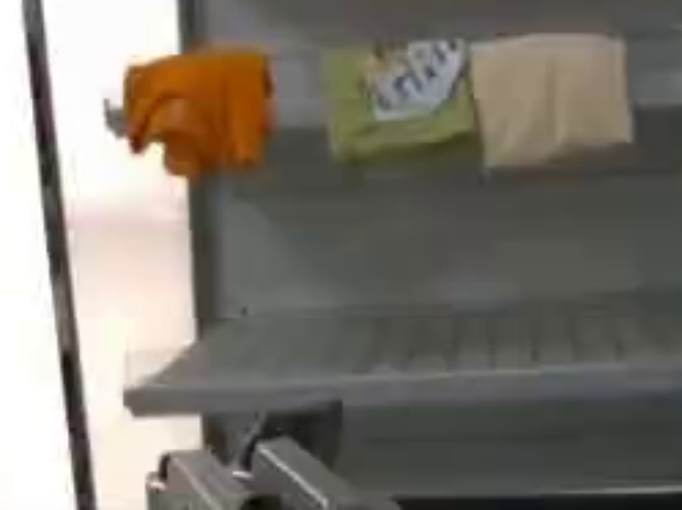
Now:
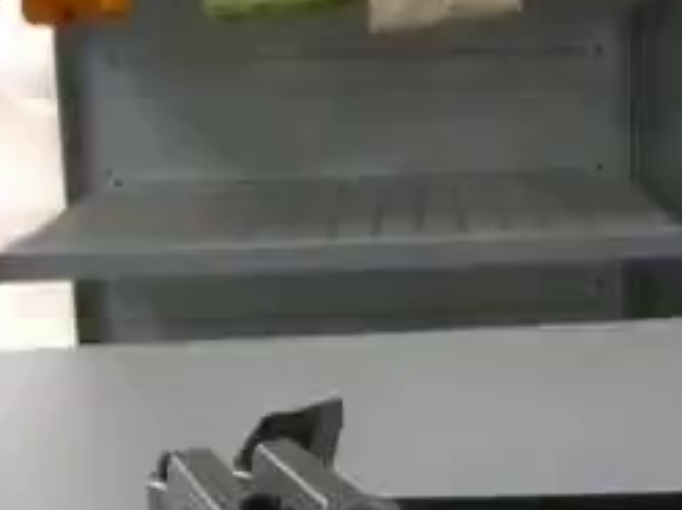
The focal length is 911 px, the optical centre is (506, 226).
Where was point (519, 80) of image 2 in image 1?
[629, 203]
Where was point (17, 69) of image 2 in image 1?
[154, 205]
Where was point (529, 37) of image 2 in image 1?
[637, 159]
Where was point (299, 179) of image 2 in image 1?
[416, 305]
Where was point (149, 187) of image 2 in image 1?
[274, 317]
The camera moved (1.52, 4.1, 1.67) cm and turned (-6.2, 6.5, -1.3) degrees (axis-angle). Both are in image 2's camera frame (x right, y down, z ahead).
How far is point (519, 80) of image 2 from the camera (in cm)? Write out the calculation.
Same point in image 1: (629, 203)
Lens distortion: small
Without the rotation = (629, 203) rotated by (6.2, -6.5, 1.3) degrees = (527, 106)
Disparity in y = 106 - 80 = 26 px
Pixels from centre = 106 - 226 = -120 px
Depth = (focal length * move down - pixels from centre * move ahead) / disparity = (911 * 4.1 - (-120) * 1.67) / 26 = (3735.1 - (-200.4)) / 26 = 3935.5 / 26 = 151.4 cm
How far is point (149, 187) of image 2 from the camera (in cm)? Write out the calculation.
Same point in image 1: (274, 317)
Lens distortion: small
Without the rotation = (274, 317) rotated by (6.2, -6.5, 1.3) degrees = (161, 213)
Disparity in y = 213 - 187 = 26 px
Pixels from centre = 213 - 226 = -13 px
Depth = (focal length * move down - pixels from centre * move ahead) / disparity = (911 * 4.1 - (-13) * 1.67) / 26 = (3735.1 - (-21.71)) / 26 = 3756.81 / 26 = 144.5 cm
